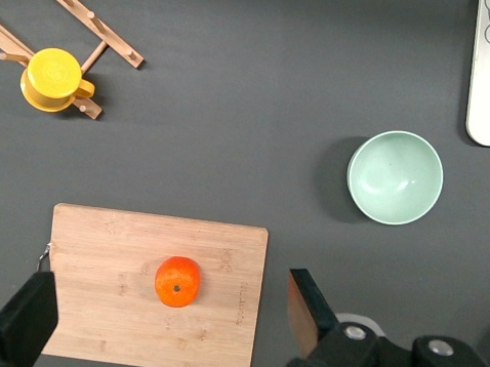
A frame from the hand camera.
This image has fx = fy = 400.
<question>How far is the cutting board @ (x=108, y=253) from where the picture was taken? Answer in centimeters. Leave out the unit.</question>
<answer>61.2</answer>
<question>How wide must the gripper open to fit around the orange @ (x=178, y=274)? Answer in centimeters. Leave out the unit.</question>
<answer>6.3</answer>
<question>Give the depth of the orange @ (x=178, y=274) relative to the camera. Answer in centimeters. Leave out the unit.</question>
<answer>56.3</answer>
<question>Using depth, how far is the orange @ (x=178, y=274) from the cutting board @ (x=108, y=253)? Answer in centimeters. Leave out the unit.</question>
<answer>12.3</answer>
